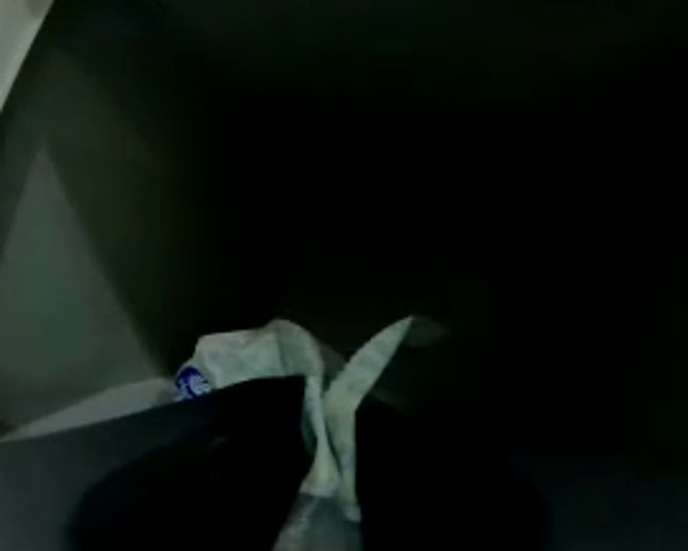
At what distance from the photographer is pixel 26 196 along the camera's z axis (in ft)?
0.471

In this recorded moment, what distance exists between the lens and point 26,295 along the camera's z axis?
0.532ft

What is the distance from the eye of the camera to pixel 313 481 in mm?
112

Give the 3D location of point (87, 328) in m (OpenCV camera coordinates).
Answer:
(-0.155, 0.038, 0.212)

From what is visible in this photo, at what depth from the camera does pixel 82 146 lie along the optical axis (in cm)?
16.3

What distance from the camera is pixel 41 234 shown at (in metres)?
0.160

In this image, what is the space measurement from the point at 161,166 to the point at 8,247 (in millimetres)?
108

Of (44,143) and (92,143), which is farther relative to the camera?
(92,143)

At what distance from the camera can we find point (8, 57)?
0.316ft

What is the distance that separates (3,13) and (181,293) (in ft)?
0.736

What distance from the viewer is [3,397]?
0.159 m

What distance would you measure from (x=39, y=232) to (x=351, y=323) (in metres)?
0.321

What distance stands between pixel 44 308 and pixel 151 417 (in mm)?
151

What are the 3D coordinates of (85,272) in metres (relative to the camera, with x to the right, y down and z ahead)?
(-0.149, 0.004, 0.198)

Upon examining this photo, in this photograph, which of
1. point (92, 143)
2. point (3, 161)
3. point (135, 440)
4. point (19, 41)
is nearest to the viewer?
point (135, 440)

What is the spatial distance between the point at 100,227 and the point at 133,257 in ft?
0.121

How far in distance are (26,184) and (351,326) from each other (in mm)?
338

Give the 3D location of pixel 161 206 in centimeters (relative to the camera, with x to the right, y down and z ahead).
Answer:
(-12.3, -4.3, 23.8)

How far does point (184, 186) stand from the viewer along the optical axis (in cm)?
25.3

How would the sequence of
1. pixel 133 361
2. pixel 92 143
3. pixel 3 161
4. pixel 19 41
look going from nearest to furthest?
pixel 19 41
pixel 3 161
pixel 92 143
pixel 133 361

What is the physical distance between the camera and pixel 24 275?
0.157 m

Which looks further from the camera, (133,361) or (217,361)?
(133,361)

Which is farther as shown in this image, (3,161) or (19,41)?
(3,161)
